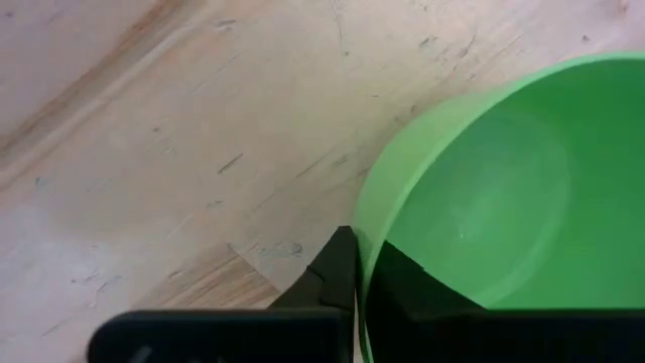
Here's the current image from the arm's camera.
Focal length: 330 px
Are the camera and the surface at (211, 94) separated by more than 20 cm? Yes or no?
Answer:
No
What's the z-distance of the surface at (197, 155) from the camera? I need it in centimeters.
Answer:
10.5
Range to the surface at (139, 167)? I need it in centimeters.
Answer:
10.2
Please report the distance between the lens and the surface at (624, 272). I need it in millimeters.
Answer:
124
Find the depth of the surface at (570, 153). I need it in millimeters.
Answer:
125
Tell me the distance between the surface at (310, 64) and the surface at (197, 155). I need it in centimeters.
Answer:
4.7
